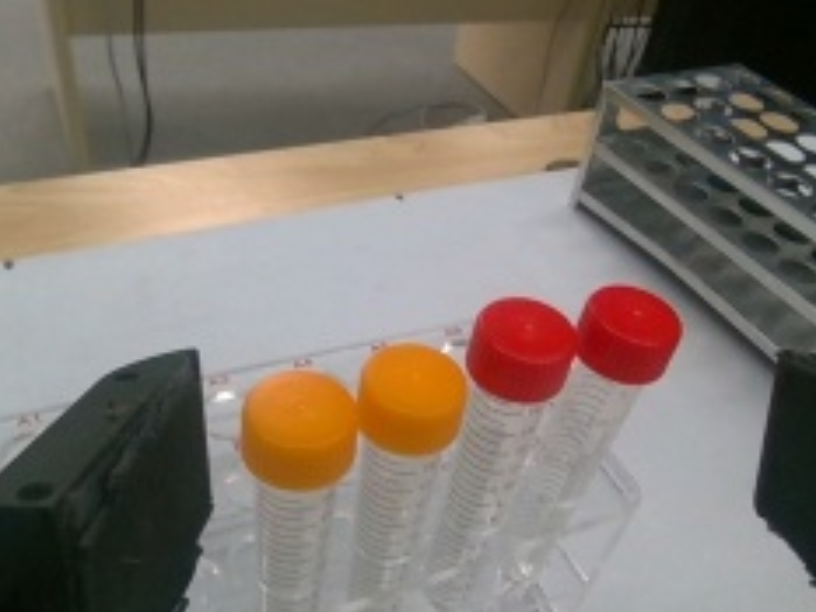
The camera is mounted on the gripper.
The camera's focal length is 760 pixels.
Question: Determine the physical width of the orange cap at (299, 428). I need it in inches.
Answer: Side to side, the width of the orange cap at (299, 428) is about 0.8 inches.

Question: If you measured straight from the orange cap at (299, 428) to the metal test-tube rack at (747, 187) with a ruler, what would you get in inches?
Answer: The distance from the orange cap at (299, 428) to the metal test-tube rack at (747, 187) is 11.0 inches.

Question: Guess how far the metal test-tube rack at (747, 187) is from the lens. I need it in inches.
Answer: In this image, the depth of the metal test-tube rack at (747, 187) is roughly 13.1 inches.

